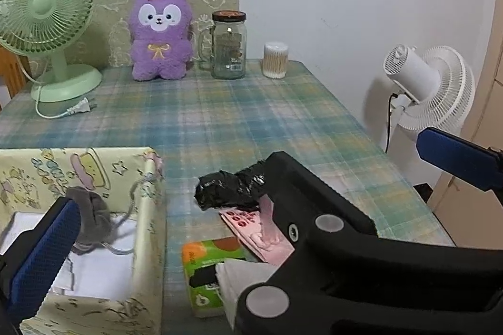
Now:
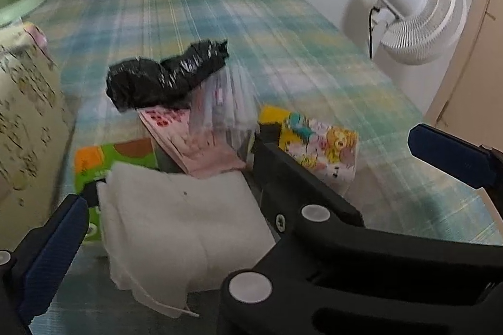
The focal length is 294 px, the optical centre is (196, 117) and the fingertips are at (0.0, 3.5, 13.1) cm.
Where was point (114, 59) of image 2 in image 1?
[188, 161]
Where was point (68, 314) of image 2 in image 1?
out of view
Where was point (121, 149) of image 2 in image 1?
[218, 244]
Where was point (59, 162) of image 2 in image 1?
[164, 250]
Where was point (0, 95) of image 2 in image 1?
[152, 217]
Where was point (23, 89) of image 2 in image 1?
[156, 206]
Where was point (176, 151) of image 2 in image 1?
[255, 245]
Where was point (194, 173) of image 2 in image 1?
[270, 262]
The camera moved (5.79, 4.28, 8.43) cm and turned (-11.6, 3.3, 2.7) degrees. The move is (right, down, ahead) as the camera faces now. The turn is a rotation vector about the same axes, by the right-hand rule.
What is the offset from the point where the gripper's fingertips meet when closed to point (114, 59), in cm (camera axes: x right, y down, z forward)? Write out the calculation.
Same point in image 1: (188, 161)
Lens distortion: small
With the camera's turn undone = (188, 161) rotated by (11.6, -3.3, -2.7) degrees = (172, 102)
Shift in x = 172 - 114 = 58 px
Pixels from centre = 172 - 196 = -24 px
Depth = (focal length * move right - pixels from centre * move ahead) / shift = (294 * 5.79 - (-24) * 8.43) / 58 = (1702.26 - (-202.32)) / 58 = 1904.58 / 58 = 32.8 cm
Right of the camera ~ -9.6 cm
Down from the camera ~ -6.7 cm
From the fingertips = (right, down, depth) - fingertips = (-9.6, -6.7, 32.8) - (0.0, 3.5, 13.1) = (-9.6, -10.2, 19.7) cm
Would closing now pinch that exact spot? no
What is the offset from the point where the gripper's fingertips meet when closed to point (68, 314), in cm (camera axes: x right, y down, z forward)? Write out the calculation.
Same point in image 1: out of view, so can't triangulate
Depth by eye ~ 12.4 cm
Right of the camera ~ -7.1 cm
Down from the camera ~ 11.0 cm
From the fingertips = (right, down, depth) - fingertips = (-7.1, 11.0, 12.4) - (0.0, 3.5, 13.1) = (-7.1, 7.5, -0.7) cm
Would closing now pinch that exact spot? no
